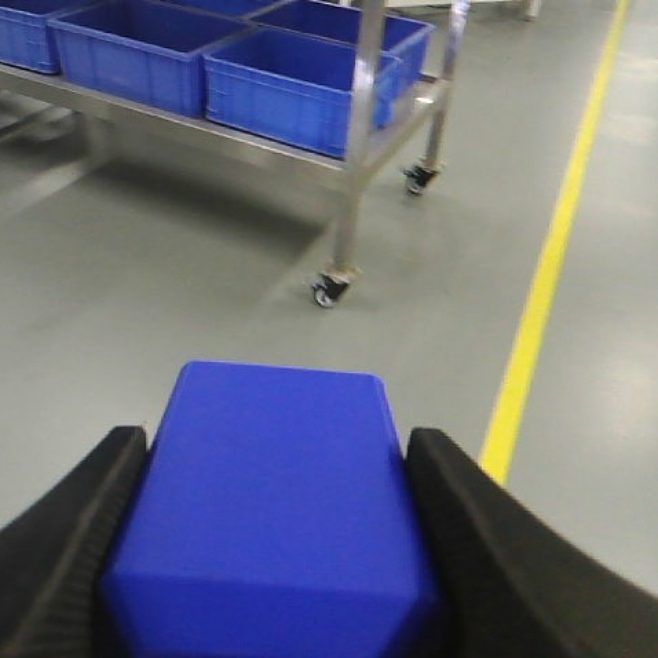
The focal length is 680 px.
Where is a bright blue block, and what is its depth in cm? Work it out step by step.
Position in the image: (270, 543)
Edge pixels: (132, 511), (413, 511)
Size in the image = 413 − 132 = 281 px
True size ≈ 4.9 cm
Depth = focal length × true size ÷ size in the image = 680 × 4.9 ÷ 281 = 11.9 cm
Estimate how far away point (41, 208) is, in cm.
209.7
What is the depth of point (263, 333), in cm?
170.3
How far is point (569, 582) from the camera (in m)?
0.075
